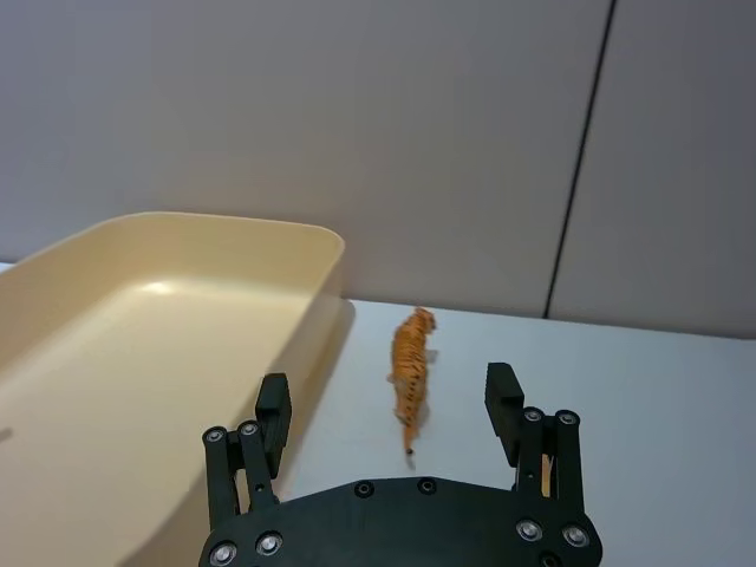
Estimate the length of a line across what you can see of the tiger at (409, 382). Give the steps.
Physical size ≈ 2.5 cm
Edge pixels: (389, 380), (425, 385)
Apparent size = √((425 − 389)² + (385 − 380)²) = 36 px
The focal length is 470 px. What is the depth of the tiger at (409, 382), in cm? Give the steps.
Depth = focal length × physical size ÷ apparent size = 470 × 2.5 ÷ 36 = 32.6 cm
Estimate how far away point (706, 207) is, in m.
0.39
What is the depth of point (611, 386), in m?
0.38
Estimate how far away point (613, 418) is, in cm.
34.8
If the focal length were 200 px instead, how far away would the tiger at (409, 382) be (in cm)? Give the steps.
Depth = focal length × physical size ÷ apparent size = 200 × 2.5 ÷ 36 = 13.9 cm
